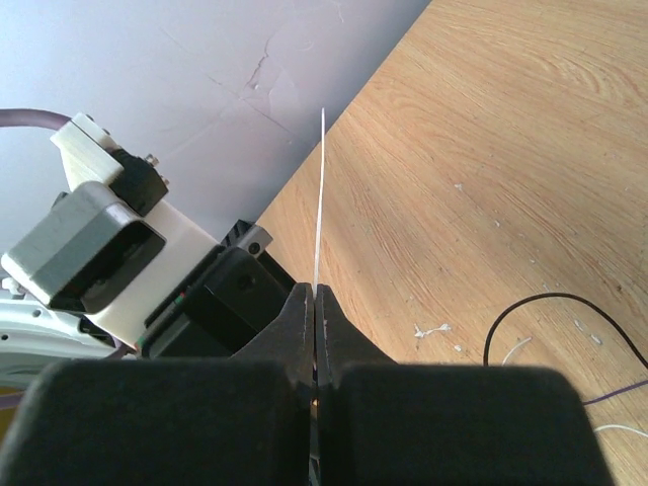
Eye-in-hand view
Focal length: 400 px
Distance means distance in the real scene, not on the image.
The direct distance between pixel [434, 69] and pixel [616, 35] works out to 0.210 m.
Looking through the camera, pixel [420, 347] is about 0.395 m away.
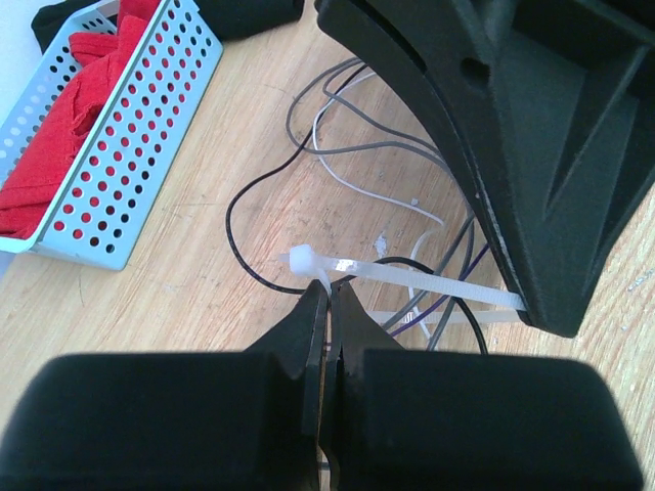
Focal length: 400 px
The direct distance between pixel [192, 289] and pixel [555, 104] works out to 0.276 m.
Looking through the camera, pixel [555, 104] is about 0.111 m away.
